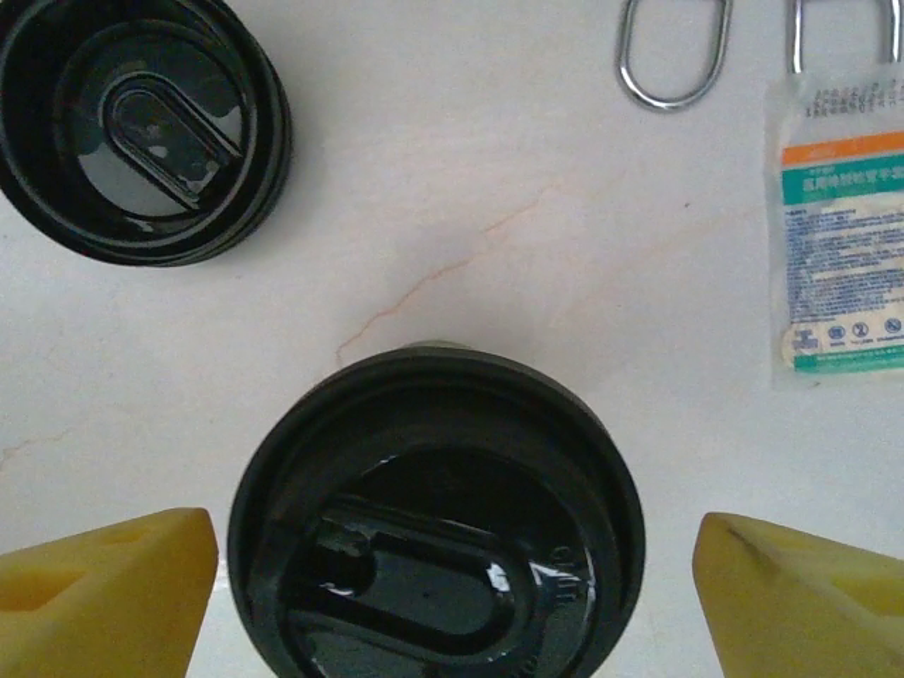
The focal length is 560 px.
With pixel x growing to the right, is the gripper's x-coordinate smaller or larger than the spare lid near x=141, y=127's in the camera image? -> larger
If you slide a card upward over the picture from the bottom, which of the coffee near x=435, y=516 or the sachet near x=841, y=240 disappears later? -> the sachet
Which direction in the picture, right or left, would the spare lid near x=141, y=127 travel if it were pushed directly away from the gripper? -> left
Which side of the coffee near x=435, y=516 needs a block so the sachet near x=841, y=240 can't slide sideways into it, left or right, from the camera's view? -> right
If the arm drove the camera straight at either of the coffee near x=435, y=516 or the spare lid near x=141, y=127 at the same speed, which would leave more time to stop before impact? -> the spare lid
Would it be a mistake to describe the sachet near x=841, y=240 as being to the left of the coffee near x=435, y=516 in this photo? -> yes
